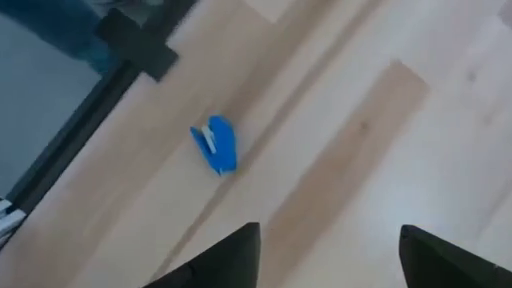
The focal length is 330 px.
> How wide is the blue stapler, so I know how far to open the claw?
around 2.5cm
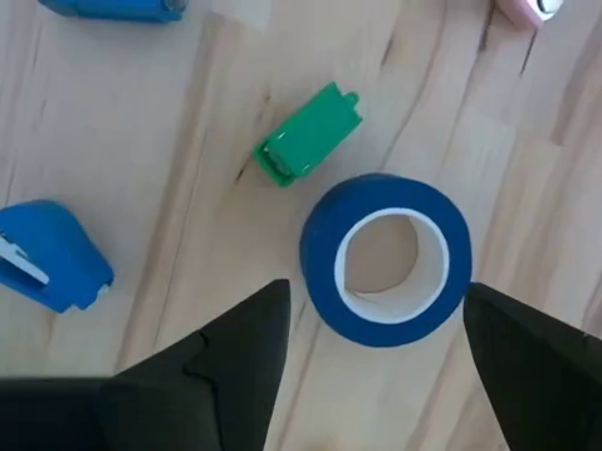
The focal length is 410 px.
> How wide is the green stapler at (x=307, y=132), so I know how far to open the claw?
around 1.7cm
